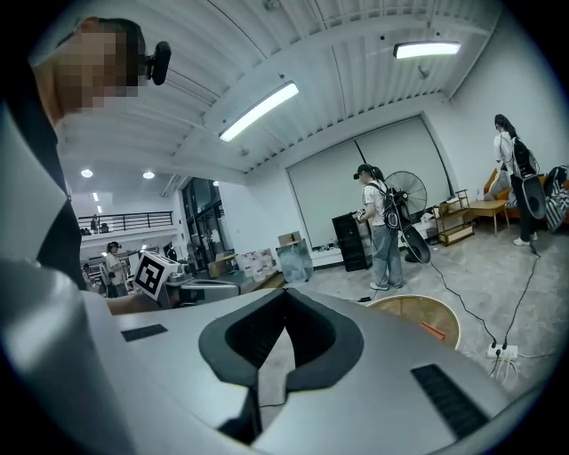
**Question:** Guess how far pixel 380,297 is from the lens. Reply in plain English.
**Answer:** Its depth is about 1.31 m.

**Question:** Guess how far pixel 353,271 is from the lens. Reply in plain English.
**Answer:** Its depth is about 2.31 m.

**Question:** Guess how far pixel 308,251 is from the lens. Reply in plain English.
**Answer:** Its depth is about 3.23 m.

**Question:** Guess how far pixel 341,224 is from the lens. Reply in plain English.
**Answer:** Its depth is about 2.45 m.

